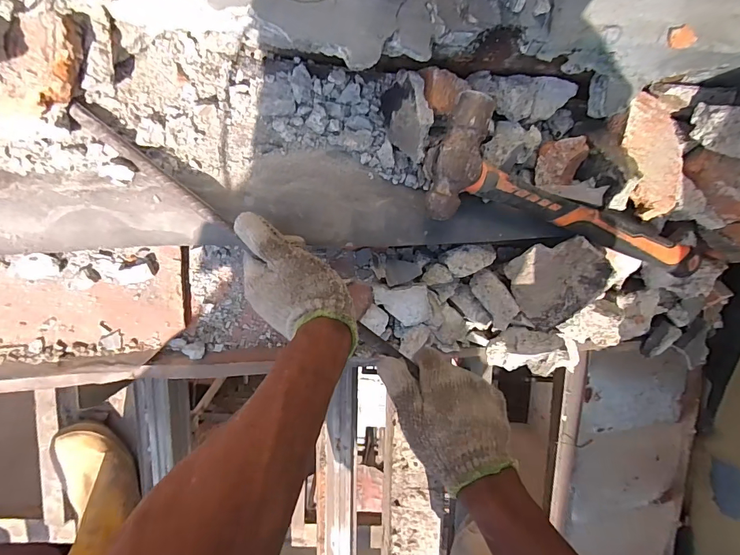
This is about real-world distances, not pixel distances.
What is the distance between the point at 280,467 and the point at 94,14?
36.2 cm

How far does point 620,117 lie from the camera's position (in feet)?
1.540

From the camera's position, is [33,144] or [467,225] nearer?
[33,144]

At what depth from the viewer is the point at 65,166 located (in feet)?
1.141

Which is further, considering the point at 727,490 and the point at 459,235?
the point at 727,490

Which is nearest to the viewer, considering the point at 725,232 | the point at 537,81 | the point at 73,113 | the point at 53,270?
the point at 73,113

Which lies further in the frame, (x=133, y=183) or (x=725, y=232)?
(x=725, y=232)

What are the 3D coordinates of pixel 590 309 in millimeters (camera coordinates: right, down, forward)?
(300, 44, 555)

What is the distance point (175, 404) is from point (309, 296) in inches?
11.46

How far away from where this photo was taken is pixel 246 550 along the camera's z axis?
21.6 centimetres

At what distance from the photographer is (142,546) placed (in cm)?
18.8

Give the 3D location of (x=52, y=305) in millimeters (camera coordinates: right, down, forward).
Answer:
(-306, 27, 393)

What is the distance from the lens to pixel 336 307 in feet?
1.121

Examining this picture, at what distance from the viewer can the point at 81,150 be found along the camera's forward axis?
0.350 m

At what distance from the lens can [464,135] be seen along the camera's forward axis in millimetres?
384

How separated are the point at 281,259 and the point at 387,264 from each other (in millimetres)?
164

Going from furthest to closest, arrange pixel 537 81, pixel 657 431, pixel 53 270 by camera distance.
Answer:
pixel 657 431, pixel 537 81, pixel 53 270

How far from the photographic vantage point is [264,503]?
233 mm

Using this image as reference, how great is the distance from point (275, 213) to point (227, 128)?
0.094m

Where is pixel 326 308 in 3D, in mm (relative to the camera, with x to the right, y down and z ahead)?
(-36, 26, 339)

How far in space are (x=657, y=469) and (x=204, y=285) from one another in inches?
36.23

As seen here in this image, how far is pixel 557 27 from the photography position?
370mm

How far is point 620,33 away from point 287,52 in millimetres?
311
